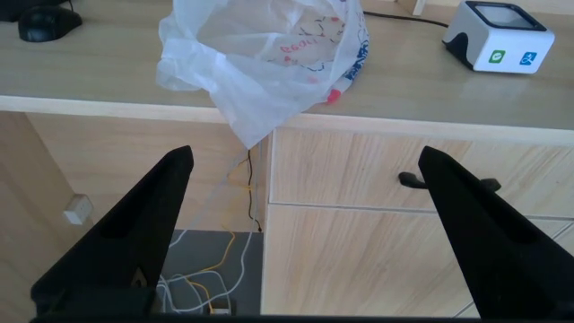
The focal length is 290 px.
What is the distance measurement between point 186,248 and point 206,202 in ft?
0.716

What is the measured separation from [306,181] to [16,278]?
3.291ft

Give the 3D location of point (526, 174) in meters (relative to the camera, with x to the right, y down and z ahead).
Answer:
(0.292, 0.008, 0.361)

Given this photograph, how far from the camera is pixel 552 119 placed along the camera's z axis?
0.331 m

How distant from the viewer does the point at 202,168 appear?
3.219 feet

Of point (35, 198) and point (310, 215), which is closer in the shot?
point (310, 215)

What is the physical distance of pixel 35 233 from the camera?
35.79 inches

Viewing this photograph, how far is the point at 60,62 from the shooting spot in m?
0.355

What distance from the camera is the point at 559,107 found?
0.353m

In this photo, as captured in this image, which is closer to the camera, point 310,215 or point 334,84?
point 334,84

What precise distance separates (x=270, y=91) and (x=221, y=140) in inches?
26.66

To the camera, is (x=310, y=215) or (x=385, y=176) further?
(x=310, y=215)

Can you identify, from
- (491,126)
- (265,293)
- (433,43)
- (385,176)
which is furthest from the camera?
(265,293)

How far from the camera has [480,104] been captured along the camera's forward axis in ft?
1.129

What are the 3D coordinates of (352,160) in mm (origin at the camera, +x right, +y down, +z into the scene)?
(74, -9, 341)

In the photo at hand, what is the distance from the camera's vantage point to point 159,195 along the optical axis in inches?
3.72

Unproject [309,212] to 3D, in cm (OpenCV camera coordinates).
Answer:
(3.1, 6.2, 40.9)

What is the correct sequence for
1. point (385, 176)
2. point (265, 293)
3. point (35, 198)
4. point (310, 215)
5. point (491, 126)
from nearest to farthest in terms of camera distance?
1. point (491, 126)
2. point (385, 176)
3. point (310, 215)
4. point (265, 293)
5. point (35, 198)

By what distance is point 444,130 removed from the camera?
313 mm

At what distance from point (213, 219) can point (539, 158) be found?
103.0 centimetres

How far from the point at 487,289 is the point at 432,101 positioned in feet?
0.977

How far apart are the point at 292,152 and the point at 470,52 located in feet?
0.995

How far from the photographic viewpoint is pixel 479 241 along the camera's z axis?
91 mm
